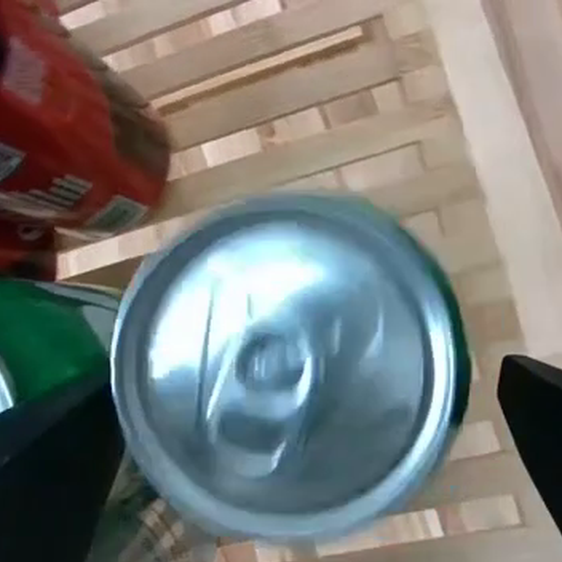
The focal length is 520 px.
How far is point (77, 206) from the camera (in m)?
0.18
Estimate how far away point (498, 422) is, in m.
0.19
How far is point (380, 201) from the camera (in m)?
0.20
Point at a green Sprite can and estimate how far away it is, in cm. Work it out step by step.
Location: (288, 358)
Edge pixels: (290, 193), (290, 540)
Size in the image = 540 - 193 = 347 px
Physical size: about 5.4 cm
Distance from the camera = focal length * physical size / size in the image = 520 * 5.4 / 347 = 8.1 cm
